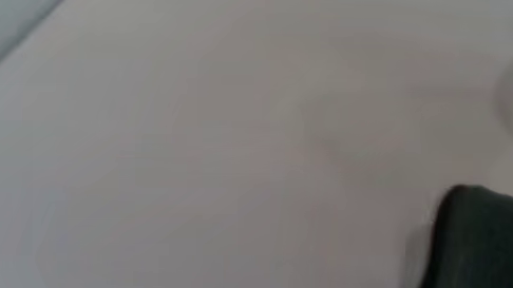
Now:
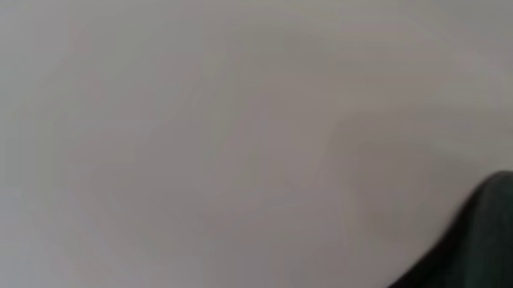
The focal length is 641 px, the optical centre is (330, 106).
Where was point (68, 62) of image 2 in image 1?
[40, 187]
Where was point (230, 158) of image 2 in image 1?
[212, 268]
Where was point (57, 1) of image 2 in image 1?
[20, 121]
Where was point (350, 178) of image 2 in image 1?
[330, 272]
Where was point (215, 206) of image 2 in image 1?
out of view
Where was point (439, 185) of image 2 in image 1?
[414, 266]
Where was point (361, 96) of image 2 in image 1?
[329, 181]
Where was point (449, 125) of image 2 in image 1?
[416, 200]
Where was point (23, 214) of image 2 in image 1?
out of view
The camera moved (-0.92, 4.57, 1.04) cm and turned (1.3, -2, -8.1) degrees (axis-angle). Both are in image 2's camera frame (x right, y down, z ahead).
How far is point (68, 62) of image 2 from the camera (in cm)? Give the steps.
In image 1: (40, 187)
Lens distortion: small
With the camera's turn undone = (40, 187) rotated by (-1.3, 2, 8.1) degrees = (56, 161)
Disparity in y = 161 - 62 = 99 px
Pixels from centre = 161 - 106 = 55 px
Depth = (focal length * move down - pixels from centre * move ahead) / disparity = (641 * 4.57 - 55 * 1.04) / 99 = (2929.37 - 57.2) / 99 = 2872.17 / 99 = 29.0 cm
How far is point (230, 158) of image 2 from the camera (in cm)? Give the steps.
In image 1: (212, 268)
Lens distortion: small
With the camera's turn undone = (212, 268) rotated by (-1.3, 2, 8.1) degrees = (212, 266)
Disparity in y = 266 - 158 = 108 px
Pixels from centre = 266 - 106 = 160 px
Depth = (focal length * move down - pixels from centre * move ahead) / disparity = (641 * 4.57 - 160 * 1.04) / 108 = (2929.37 - 166.4) / 108 = 2762.97 / 108 = 25.6 cm
